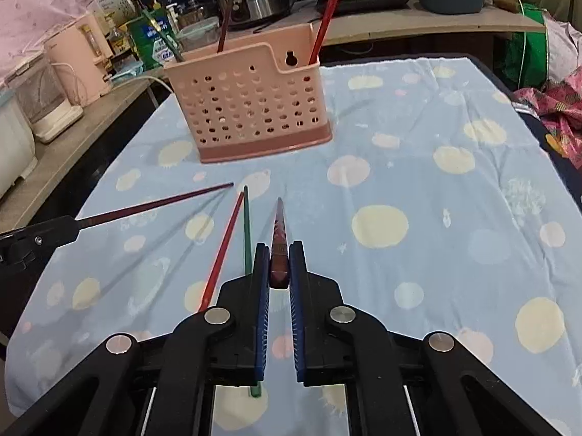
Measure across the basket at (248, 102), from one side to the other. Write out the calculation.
Real span ≈ 16.1 cm
Edge pixels: (237, 37), (261, 155)
Span in pixels = √((261 - 237)² + (155 - 37)²) = 120 px
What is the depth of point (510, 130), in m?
0.33
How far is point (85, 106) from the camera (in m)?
0.78
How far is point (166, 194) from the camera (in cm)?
40.7
